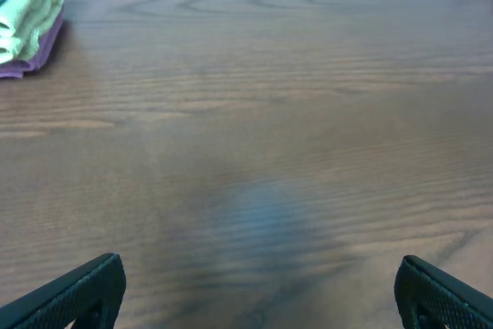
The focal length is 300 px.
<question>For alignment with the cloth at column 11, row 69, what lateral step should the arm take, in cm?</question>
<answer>left 26 cm</answer>
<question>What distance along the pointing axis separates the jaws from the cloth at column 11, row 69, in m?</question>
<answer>0.25 m</answer>
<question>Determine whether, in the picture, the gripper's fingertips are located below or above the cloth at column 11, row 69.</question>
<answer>below</answer>
